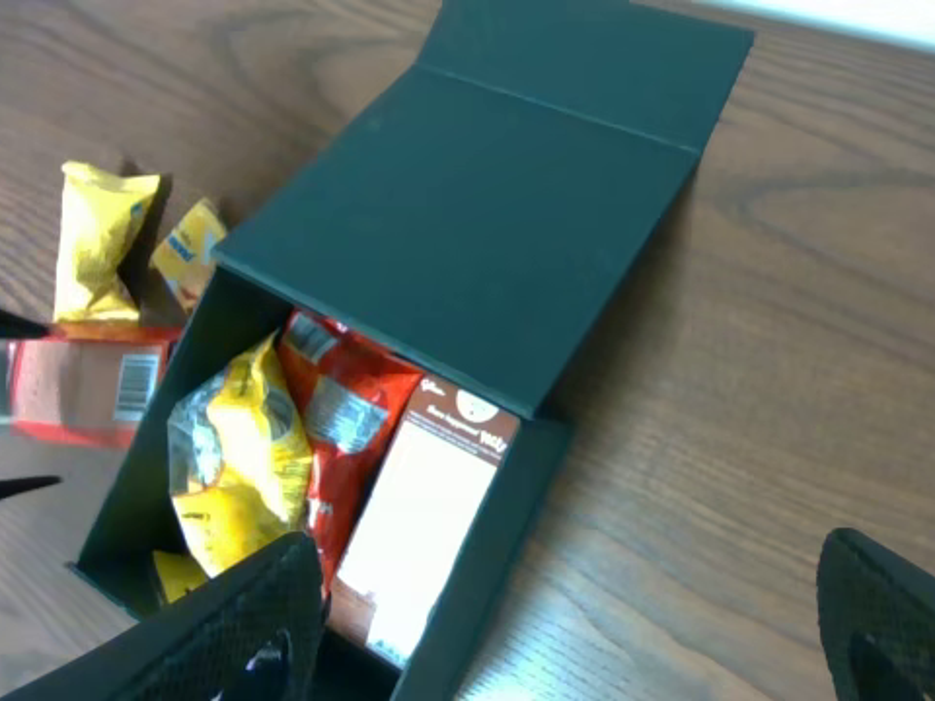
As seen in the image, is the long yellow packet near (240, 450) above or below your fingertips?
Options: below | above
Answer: above
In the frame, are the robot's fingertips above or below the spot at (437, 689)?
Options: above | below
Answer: above
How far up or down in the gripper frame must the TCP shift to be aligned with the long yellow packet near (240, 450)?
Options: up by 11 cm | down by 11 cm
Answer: down by 11 cm
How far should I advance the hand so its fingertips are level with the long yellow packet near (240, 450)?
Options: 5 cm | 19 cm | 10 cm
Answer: 19 cm
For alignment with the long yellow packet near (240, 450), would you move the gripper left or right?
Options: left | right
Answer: left
